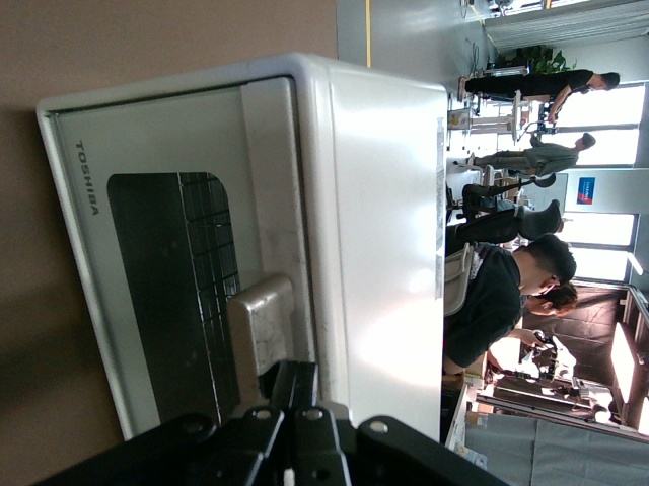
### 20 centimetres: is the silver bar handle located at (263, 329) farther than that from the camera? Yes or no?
no

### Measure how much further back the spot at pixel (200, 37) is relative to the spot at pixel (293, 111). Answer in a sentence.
The camera's distance to the spot at pixel (200, 37) is greater than its distance to the spot at pixel (293, 111) by 21.0 centimetres.

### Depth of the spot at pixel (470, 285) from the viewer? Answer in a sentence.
The z-distance from the camera to the spot at pixel (470, 285) is 138.8 centimetres.

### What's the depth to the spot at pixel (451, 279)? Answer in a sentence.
The distance between the lens and the spot at pixel (451, 279) is 140.5 centimetres.

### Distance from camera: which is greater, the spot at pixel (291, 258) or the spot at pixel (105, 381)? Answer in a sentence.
Ranking the spot at pixel (291, 258) and the spot at pixel (105, 381) by depth, the farther comes out as the spot at pixel (105, 381).

